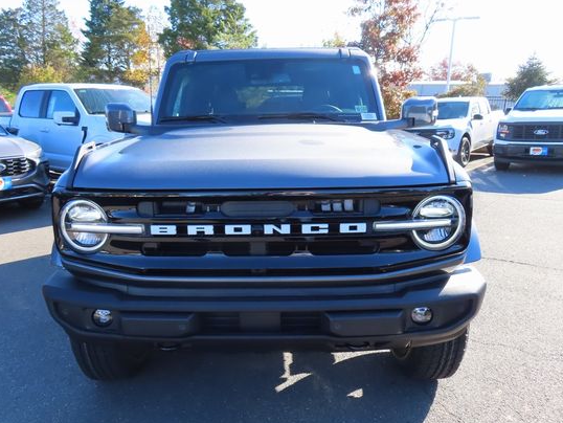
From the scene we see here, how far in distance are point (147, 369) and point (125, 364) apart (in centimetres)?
29

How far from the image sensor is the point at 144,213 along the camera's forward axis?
1964 millimetres

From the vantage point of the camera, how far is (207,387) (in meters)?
2.66

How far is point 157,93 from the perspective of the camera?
135 inches

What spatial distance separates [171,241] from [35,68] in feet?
144

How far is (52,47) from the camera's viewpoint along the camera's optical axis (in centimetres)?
4704

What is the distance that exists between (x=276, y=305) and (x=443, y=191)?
2.82ft

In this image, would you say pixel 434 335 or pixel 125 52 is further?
pixel 125 52

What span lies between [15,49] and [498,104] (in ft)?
154

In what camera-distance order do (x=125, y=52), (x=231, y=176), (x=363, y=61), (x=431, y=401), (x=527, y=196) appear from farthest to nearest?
(x=125, y=52), (x=527, y=196), (x=363, y=61), (x=431, y=401), (x=231, y=176)

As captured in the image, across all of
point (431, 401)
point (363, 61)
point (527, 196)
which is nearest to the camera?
point (431, 401)

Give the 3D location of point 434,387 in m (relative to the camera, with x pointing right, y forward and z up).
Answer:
(0.88, 2.68, -1.02)

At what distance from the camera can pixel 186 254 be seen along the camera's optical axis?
200cm

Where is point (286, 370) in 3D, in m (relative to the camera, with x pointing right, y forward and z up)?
(0.03, 2.84, -0.98)

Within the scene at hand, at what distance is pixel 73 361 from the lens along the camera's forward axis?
9.55 feet

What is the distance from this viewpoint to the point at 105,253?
2.00 m

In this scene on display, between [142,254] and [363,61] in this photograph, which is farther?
[363,61]

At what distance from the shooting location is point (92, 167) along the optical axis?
6.87ft

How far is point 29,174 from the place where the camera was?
6.69m

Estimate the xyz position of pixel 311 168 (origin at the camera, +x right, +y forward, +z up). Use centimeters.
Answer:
(13, 198, 19)

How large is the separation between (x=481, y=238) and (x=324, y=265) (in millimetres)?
4461

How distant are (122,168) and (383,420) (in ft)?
5.97

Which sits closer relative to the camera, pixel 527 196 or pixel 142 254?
pixel 142 254
